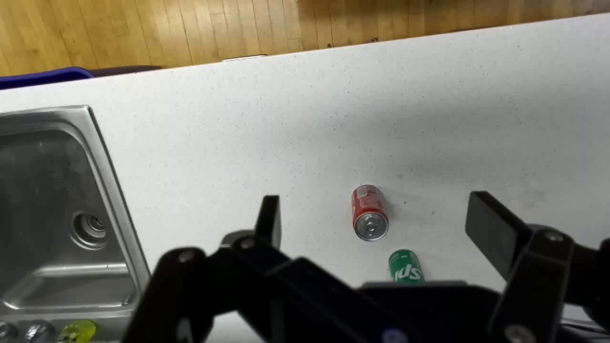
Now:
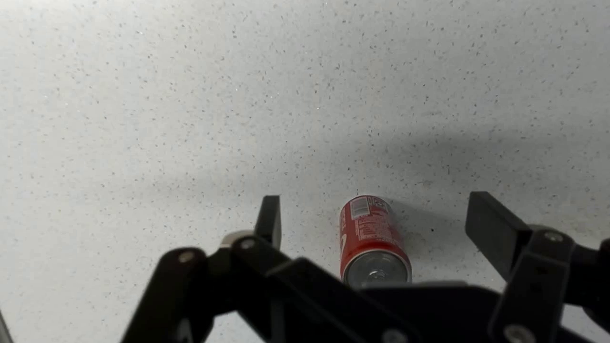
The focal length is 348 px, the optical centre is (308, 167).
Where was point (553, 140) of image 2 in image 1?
[468, 149]
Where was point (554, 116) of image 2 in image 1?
[467, 136]
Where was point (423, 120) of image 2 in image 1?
[395, 141]
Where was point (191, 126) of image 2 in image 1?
[265, 150]
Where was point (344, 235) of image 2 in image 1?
[354, 206]
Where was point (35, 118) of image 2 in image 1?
[176, 151]
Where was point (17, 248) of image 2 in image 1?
[160, 226]
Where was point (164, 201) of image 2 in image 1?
[249, 194]
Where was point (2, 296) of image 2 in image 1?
[149, 255]
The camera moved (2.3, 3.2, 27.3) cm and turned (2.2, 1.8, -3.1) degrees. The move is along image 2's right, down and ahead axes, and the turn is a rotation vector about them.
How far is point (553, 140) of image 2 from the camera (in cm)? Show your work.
In image 1: (468, 149)
Lens distortion: small
With the camera's turn undone = (468, 149) rotated by (-2.2, -1.8, 3.1) degrees = (455, 171)
Disparity in x = 455 - 553 = -98 px
Pixels from centre = 455 - 308 = 147 px
Depth = (focal length * move right - pixels from centre * move ahead) / disparity = (348 * 2.3 - 147 * 27.3) / (-98) = (800.4 - 4013.1) / (-98) = -3212.7 / (-98) = 32.8 cm
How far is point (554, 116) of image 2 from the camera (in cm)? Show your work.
In image 1: (467, 136)
Lens distortion: small
With the camera's turn undone = (467, 136) rotated by (-2.2, -1.8, 3.1) degrees = (455, 158)
Disparity in x = 455 - 554 = -99 px
Pixels from centre = 455 - 308 = 147 px
Depth = (focal length * move right - pixels from centre * move ahead) / disparity = (348 * 2.3 - 147 * 27.3) / (-99) = (800.4 - 4013.1) / (-99) = -3212.7 / (-99) = 32.5 cm
